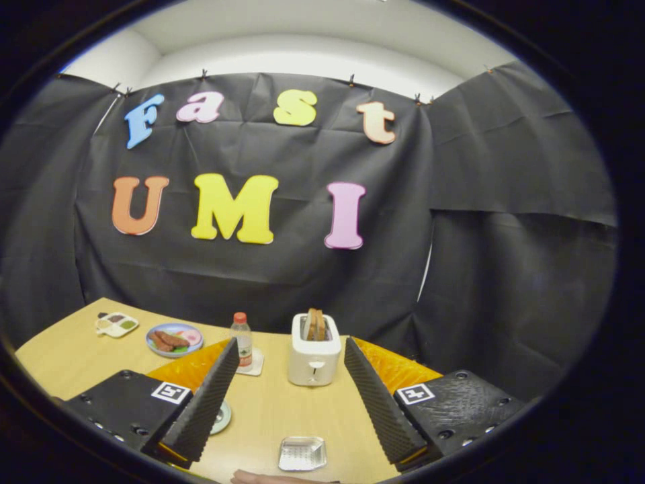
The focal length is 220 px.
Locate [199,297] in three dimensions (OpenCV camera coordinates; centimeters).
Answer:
(-51.8, 27.2, 78.5)

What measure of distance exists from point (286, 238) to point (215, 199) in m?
0.35

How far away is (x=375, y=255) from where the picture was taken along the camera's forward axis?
0.93 metres

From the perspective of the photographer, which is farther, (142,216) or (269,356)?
(142,216)

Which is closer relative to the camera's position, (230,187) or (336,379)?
(336,379)

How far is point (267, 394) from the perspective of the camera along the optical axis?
402 mm

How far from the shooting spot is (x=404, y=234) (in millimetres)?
919

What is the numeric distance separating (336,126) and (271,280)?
858 mm

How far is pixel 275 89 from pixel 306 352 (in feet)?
4.12

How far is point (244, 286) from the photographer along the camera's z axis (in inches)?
32.31

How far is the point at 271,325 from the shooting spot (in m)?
0.85

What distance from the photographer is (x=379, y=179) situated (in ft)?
2.94

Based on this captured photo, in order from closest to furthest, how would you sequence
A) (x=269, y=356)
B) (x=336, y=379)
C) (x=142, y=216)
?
(x=336, y=379) → (x=269, y=356) → (x=142, y=216)

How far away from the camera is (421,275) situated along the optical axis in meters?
0.93

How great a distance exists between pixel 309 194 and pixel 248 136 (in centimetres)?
41.3

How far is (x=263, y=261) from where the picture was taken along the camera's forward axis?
2.762 ft

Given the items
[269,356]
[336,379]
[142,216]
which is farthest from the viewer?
[142,216]

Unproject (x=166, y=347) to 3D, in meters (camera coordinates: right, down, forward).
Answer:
(-0.463, 0.375, 0.453)

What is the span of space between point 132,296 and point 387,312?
4.025 ft

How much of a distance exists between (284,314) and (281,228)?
414 millimetres

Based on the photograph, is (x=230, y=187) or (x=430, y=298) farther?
(x=430, y=298)

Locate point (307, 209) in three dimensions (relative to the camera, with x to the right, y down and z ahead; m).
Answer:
(-0.060, -0.152, 0.875)

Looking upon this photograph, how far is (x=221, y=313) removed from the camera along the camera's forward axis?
0.80 meters
